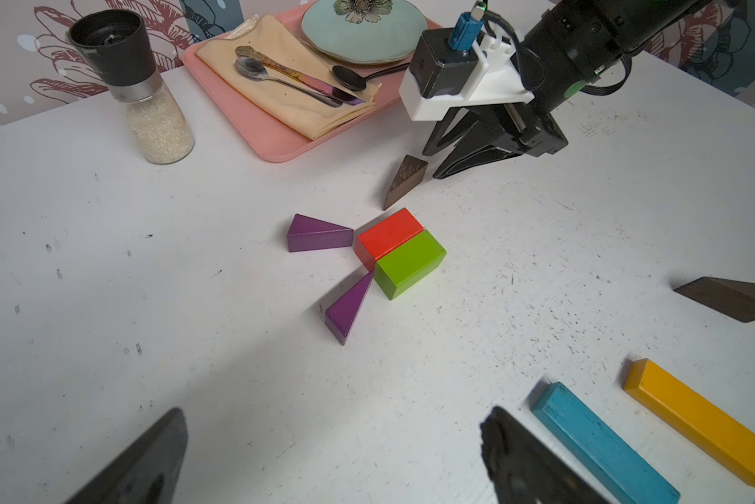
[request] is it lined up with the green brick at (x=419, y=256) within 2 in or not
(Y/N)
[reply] N.
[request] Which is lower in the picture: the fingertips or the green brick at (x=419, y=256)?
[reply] The fingertips.
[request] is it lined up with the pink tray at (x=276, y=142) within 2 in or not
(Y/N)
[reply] N.
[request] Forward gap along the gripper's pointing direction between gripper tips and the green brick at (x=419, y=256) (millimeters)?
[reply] 182 mm.
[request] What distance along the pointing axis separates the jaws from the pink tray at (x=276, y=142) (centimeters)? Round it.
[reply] 33 cm.
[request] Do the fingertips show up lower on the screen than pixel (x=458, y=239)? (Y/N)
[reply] Y.
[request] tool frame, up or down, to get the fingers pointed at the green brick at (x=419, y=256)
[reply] Down.
